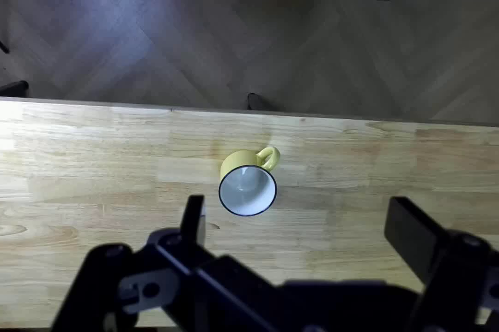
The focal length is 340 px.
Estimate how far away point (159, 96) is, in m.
1.31
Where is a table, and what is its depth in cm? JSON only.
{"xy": [75, 184], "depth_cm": 62.2}
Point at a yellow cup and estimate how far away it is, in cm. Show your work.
Pixel: (246, 187)
Edges: (245, 216), (250, 150)
Apparent span = √((250 − 245)² + (216 − 150)²) = 66 px
Physical span ≈ 11.7 cm
Depth = focal length × physical span ÷ apparent span = 340 × 11.7 ÷ 66 = 60.3 cm
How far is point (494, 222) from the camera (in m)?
0.73
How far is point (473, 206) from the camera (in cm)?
70.6
